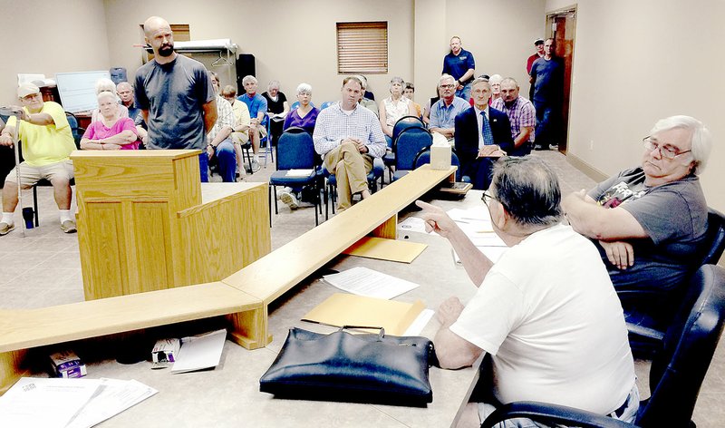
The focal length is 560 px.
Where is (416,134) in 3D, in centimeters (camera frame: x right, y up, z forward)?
(51, 75, 531)

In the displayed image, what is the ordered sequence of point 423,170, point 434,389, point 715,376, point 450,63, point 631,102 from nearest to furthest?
point 434,389 → point 715,376 → point 423,170 → point 631,102 → point 450,63

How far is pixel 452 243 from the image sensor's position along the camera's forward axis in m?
1.86

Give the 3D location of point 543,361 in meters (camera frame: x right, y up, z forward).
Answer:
(0.44, -0.36, 1.37)

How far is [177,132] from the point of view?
145 inches

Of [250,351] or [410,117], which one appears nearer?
[250,351]

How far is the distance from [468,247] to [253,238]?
1921 millimetres

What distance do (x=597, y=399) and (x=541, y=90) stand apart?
347 inches

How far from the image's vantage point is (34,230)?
17.3ft

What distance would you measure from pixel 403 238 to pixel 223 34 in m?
9.55

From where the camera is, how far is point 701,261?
2137 mm

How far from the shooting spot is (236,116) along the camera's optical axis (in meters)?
7.66

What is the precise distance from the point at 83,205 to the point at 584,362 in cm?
241

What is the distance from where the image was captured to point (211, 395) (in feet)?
4.35

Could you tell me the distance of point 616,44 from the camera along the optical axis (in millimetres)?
6340

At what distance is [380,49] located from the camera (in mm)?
10750

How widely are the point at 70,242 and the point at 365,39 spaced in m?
7.40

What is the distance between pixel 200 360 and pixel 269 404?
28 centimetres

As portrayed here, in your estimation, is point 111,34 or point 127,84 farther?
point 111,34

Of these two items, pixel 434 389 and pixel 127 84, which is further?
pixel 127 84

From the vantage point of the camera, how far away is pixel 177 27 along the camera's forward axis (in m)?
11.1

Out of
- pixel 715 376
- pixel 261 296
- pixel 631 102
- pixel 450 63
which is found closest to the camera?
pixel 261 296

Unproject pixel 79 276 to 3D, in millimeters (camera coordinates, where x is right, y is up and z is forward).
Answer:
(-2051, -450, 4051)
